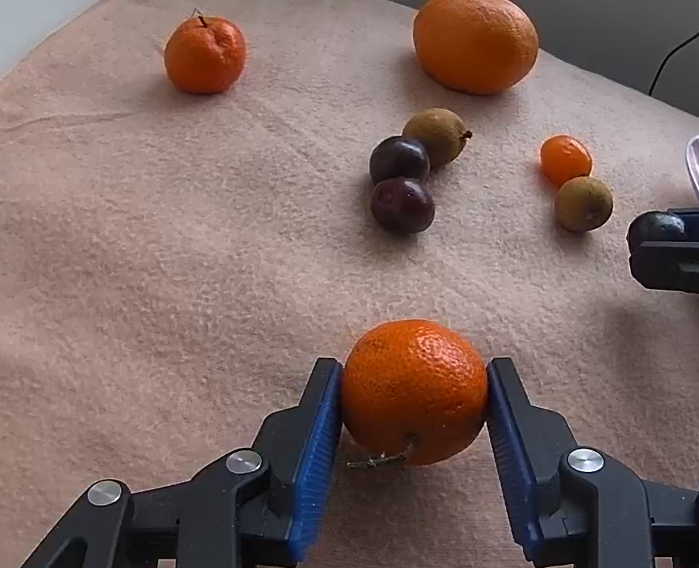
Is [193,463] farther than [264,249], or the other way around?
[264,249]

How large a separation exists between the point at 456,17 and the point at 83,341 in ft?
0.751

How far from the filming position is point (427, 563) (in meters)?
0.107

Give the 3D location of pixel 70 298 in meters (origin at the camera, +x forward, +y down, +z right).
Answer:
(0.136, 0.006, -0.091)

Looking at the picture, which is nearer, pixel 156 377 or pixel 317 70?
pixel 156 377

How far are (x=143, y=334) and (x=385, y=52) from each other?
215 millimetres

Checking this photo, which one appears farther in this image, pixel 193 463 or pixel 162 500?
pixel 193 463

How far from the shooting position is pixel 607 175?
0.227 metres

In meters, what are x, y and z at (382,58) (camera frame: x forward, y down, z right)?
(0.256, -0.131, 0.017)

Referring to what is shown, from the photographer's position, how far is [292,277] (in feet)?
0.510

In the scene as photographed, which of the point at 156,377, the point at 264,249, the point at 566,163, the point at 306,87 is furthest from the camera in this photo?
the point at 306,87

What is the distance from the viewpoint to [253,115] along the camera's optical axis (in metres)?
0.206

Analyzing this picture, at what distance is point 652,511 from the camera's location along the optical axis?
0.061 m

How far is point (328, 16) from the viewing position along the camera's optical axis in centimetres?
28.0

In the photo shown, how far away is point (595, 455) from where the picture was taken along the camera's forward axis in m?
0.073

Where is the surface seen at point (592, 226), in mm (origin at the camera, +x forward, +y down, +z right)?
(188, -24, 106)

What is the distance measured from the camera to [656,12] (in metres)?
0.366

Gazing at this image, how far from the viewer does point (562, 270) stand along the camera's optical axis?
180 mm

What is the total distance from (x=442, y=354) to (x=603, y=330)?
0.095 metres

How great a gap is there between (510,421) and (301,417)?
0.138 feet

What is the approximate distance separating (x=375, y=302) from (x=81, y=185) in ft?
0.399

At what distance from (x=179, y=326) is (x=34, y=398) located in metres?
0.052

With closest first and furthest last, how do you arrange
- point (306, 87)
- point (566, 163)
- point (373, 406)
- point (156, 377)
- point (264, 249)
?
point (373, 406) → point (156, 377) → point (264, 249) → point (566, 163) → point (306, 87)
